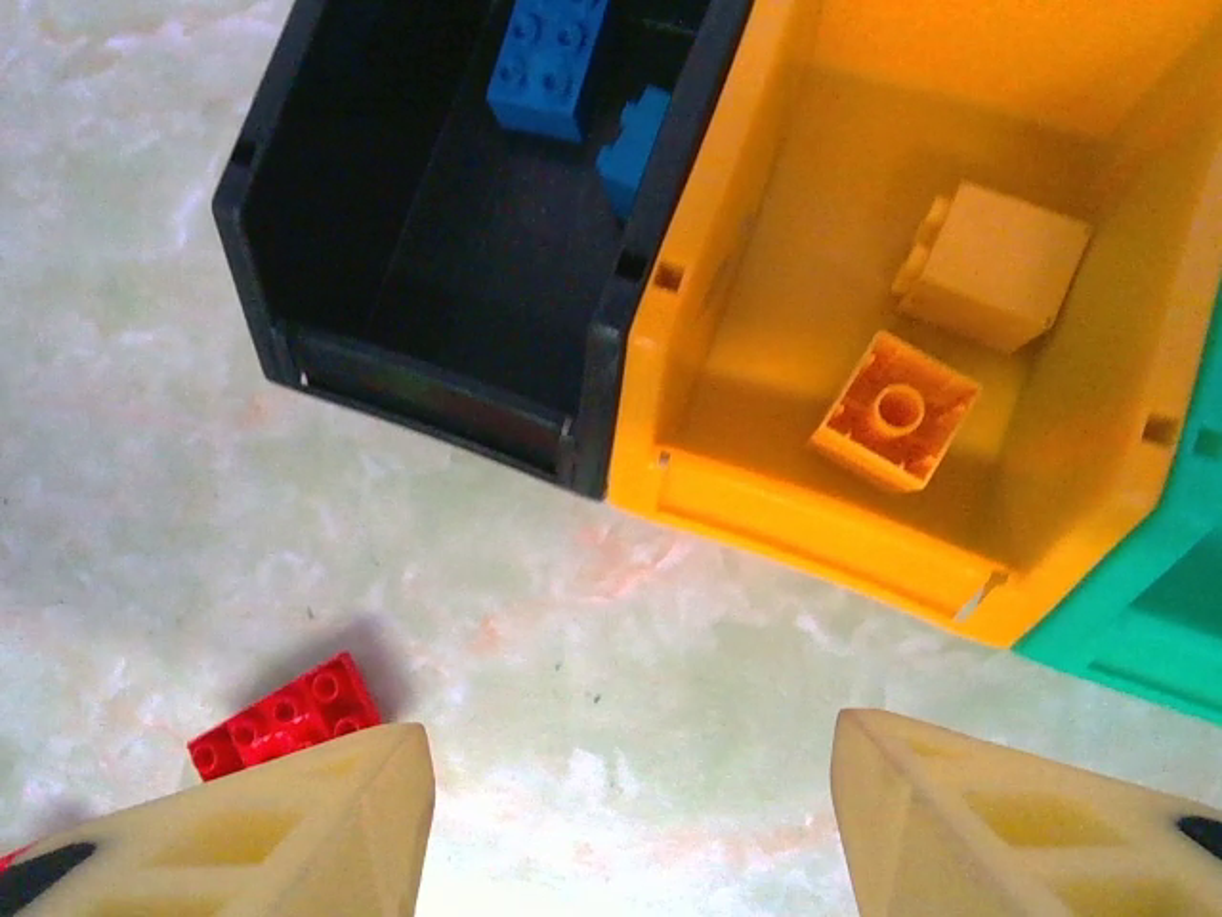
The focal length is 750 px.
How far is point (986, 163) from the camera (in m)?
0.244
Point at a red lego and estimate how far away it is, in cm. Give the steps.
Position in the image: (325, 705)
Opposite edges: (195, 767), (364, 686)
Span in pixels = √((364 − 195)² + (767 − 686)²) = 187 px
True span ≈ 6.3 cm
Distance from the camera = focal length × true span ÷ span in pixels = 750 × 6.3 ÷ 187 = 25.3 cm
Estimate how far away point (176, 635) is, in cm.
27.1
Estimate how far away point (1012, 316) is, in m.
0.210
